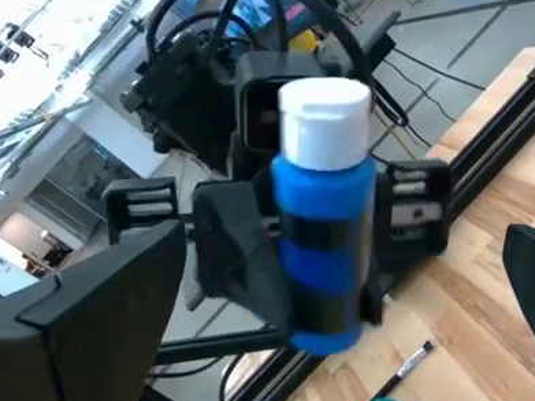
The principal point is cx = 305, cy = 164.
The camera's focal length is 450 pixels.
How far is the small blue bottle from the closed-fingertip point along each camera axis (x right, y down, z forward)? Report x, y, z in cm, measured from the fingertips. [-0.5, -1.9, 1.9]
